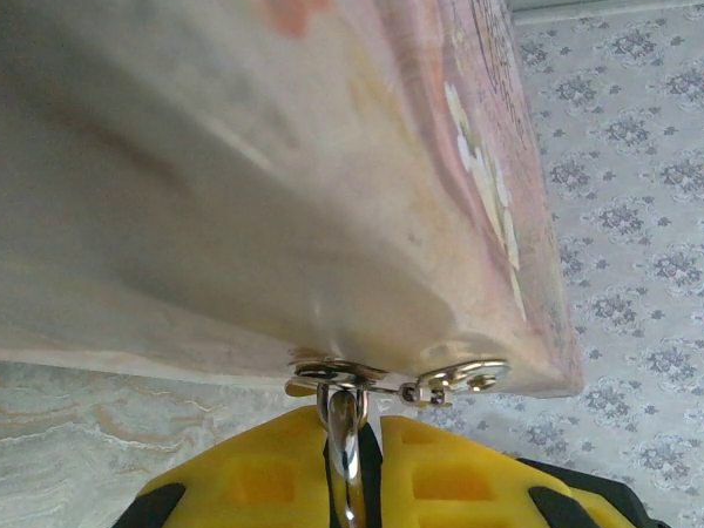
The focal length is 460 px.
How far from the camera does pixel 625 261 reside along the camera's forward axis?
582mm

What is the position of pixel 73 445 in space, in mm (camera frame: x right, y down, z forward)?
(-93, 60, 152)

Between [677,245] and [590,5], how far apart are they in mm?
340

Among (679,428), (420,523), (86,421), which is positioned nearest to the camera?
(420,523)

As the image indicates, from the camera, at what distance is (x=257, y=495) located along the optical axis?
0.072 meters

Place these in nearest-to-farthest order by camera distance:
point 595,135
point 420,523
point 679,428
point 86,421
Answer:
point 420,523
point 86,421
point 679,428
point 595,135

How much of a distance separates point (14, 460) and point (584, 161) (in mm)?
659

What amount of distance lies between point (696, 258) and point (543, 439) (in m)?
0.292

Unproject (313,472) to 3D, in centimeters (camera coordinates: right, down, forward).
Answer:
(-0.6, 3.1, 6.8)

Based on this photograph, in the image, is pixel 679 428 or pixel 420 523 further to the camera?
pixel 679 428

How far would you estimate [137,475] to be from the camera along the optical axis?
17.8 centimetres

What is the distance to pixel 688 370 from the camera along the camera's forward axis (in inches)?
21.50

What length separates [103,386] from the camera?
0.528ft

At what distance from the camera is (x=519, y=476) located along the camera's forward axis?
0.065 meters

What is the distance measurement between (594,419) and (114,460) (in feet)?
1.909

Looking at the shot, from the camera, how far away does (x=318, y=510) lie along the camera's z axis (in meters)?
0.064

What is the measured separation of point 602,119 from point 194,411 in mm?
626

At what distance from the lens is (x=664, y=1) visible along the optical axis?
0.586m

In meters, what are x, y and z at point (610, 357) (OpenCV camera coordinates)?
(0.327, 0.118, 0.578)

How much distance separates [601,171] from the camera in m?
0.603

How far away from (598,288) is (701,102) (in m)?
0.260

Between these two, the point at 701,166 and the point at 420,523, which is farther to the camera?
the point at 701,166

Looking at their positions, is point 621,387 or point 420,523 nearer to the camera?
point 420,523
